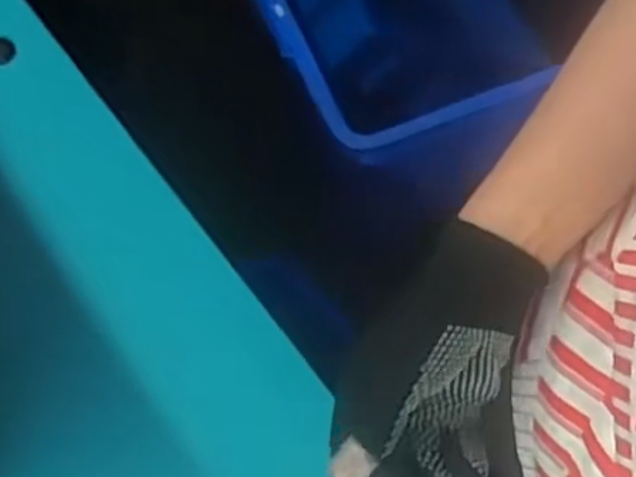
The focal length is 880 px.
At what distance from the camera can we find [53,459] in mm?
541

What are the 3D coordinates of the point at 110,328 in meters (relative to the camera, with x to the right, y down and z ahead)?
(-0.134, 0.059, 0.564)

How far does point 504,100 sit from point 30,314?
683mm

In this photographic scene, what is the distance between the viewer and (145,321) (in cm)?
56.6

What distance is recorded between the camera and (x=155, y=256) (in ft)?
1.878

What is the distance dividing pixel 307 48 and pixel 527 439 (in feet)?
2.585

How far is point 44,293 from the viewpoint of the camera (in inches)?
22.21

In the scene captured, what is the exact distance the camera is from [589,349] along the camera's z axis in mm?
374

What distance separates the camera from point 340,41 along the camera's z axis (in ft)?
3.748

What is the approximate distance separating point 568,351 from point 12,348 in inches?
13.74

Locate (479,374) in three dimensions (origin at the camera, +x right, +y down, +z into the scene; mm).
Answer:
(76, 64, 407)

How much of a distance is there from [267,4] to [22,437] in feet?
2.454

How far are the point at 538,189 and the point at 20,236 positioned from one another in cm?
34.2

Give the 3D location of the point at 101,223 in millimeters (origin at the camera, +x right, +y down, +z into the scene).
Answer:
(-140, -8, 577)

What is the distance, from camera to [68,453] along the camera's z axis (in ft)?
1.781

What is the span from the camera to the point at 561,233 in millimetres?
392

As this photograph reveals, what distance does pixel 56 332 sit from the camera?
56.0 centimetres
